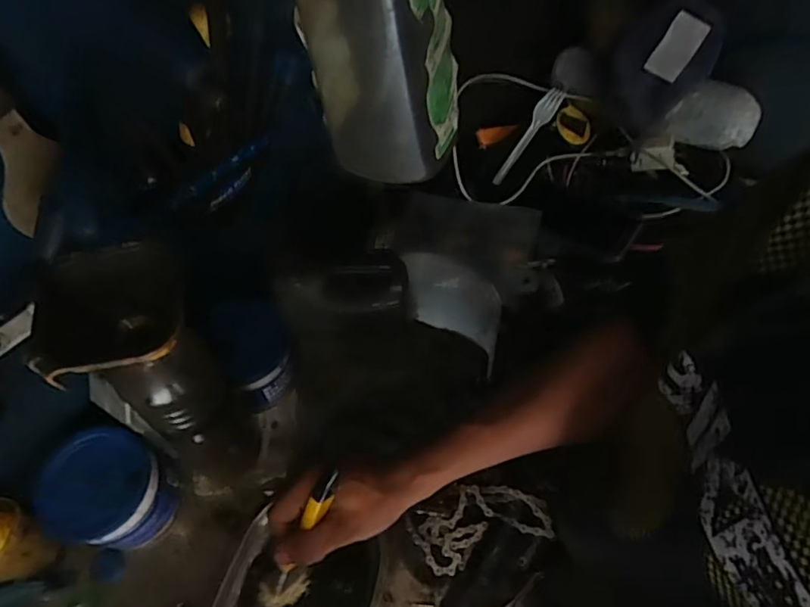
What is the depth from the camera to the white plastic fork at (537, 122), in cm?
74.4
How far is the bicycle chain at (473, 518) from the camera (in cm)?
58.4
